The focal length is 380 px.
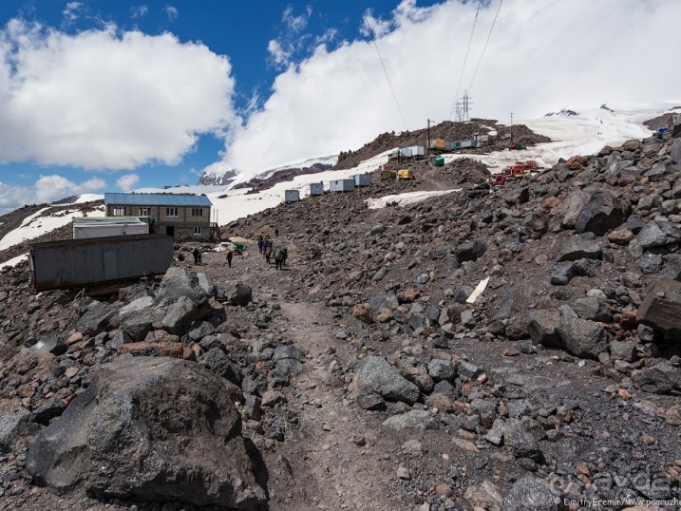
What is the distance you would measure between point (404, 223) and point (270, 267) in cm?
947

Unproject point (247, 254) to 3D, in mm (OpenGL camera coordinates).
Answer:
(-7933, 130, -32137)

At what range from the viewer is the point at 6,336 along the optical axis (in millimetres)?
14569

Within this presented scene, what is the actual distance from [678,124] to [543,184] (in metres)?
6.69

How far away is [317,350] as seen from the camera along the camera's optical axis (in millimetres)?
11205

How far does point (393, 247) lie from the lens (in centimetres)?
2014

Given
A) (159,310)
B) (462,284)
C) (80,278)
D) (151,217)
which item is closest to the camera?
(159,310)

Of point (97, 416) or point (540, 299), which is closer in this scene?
point (97, 416)

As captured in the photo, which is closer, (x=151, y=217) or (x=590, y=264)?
(x=590, y=264)

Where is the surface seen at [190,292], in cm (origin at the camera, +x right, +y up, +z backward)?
(-458, -111, -1151)

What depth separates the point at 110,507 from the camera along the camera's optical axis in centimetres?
486

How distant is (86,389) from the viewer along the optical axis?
5.89 metres

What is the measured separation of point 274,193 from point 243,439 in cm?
6912

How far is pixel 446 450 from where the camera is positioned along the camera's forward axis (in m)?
6.82

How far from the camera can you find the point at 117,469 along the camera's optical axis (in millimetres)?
4896

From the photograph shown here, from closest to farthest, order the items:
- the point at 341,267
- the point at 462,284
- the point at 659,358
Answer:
the point at 659,358
the point at 462,284
the point at 341,267

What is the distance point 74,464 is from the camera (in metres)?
5.09

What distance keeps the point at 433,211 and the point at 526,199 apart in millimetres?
6483

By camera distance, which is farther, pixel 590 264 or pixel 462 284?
pixel 462 284

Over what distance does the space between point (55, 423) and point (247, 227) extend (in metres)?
41.4

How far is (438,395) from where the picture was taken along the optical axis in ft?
27.5

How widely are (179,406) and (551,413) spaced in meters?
6.76

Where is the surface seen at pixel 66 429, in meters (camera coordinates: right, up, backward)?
(-3.97, -2.52, -5.43)
